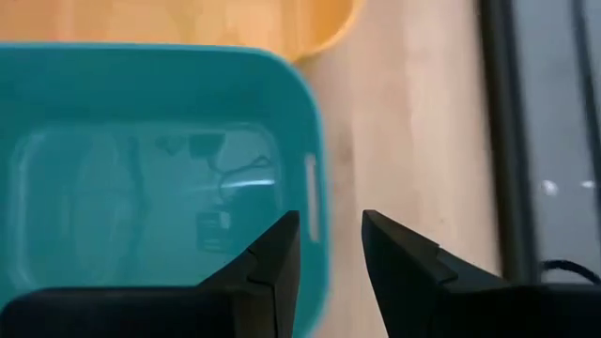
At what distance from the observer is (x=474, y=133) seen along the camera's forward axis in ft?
0.81

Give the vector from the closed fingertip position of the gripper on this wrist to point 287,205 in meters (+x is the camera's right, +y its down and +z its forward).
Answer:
(-0.020, 0.005, 0.102)

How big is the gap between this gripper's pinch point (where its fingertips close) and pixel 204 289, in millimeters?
77

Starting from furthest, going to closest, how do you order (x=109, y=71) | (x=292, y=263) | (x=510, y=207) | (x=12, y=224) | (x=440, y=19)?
(x=440, y=19) > (x=510, y=207) > (x=12, y=224) > (x=109, y=71) > (x=292, y=263)

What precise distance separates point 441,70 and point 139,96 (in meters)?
0.23

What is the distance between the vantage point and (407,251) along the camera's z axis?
2.93 inches

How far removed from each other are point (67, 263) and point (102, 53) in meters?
0.14

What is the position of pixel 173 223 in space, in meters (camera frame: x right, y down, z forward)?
(-0.087, 0.036, 0.205)

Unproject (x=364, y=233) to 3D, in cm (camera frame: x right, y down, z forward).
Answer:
(2.1, 2.0, 9.9)

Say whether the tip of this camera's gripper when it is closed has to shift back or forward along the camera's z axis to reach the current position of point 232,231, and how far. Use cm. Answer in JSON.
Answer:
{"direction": "forward", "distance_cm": 10.0}

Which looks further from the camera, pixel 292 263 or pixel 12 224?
pixel 12 224

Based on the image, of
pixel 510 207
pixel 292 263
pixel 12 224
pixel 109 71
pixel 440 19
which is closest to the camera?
pixel 292 263

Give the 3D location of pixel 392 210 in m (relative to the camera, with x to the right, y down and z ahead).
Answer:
(0.069, 0.030, 0.231)

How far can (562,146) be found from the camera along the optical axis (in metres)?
0.25

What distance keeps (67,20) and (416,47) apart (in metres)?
0.26

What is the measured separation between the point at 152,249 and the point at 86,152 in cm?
7.8

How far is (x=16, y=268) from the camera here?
0.599 ft

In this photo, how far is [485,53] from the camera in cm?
25.8

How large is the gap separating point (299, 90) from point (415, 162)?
0.411 ft

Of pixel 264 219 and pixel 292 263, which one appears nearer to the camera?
pixel 292 263

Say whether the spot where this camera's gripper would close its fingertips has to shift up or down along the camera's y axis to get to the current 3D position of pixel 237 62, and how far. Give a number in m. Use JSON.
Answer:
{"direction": "up", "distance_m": 0.075}

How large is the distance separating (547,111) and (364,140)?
0.16 m

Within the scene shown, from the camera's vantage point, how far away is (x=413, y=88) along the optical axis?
246 mm

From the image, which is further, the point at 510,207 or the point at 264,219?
the point at 510,207

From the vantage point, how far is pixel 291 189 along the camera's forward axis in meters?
0.21

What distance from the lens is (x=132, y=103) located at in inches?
7.33

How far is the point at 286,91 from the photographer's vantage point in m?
0.17
